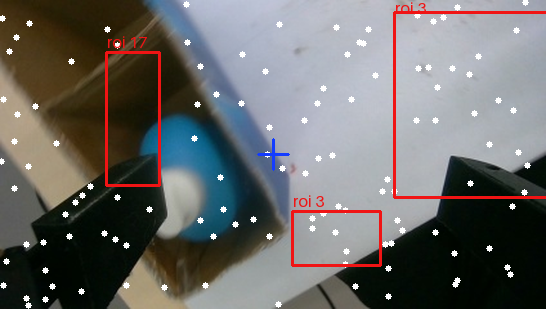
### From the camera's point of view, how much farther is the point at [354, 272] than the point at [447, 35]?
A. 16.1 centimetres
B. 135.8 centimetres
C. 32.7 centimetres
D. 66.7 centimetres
A.

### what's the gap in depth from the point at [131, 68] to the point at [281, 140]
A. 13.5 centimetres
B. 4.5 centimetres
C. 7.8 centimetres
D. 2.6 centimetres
A.

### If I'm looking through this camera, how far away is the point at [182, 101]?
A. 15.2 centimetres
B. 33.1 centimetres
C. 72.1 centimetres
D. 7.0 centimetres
B.

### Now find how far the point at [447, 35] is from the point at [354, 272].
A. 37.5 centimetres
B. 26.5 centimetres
A.

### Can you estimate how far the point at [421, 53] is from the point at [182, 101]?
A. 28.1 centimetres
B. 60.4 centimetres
A.

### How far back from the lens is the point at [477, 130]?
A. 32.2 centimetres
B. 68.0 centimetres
A.

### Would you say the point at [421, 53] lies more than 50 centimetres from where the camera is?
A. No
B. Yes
A.

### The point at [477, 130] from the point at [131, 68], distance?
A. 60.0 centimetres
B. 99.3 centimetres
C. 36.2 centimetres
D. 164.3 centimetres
C.

